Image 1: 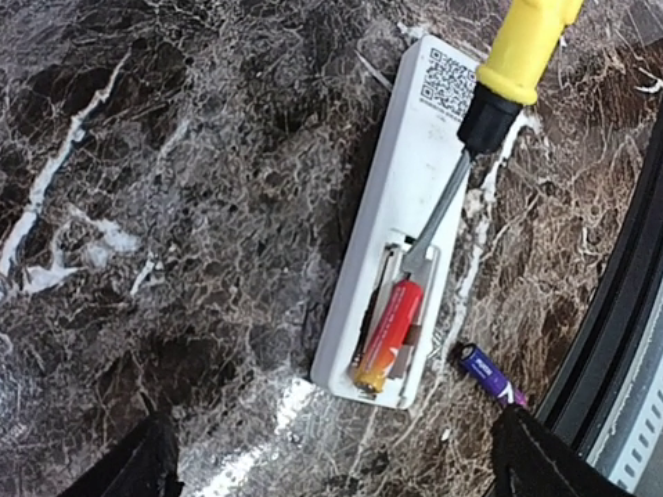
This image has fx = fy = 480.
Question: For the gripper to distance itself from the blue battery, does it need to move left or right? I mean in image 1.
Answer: left

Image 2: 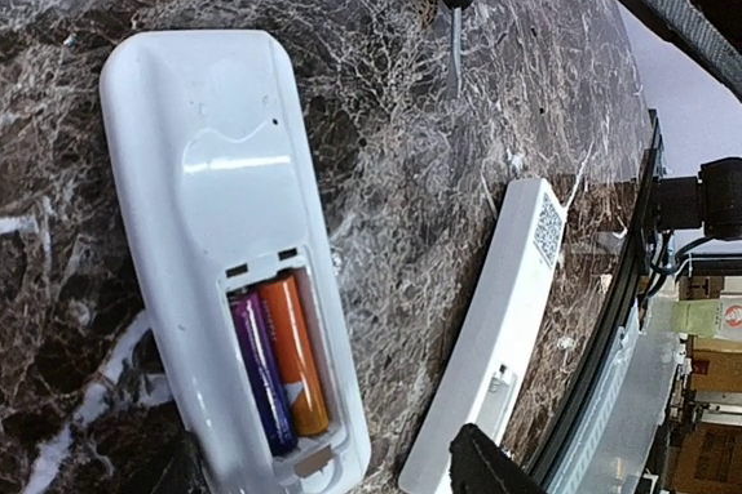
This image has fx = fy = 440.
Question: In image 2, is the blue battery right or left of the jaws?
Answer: left

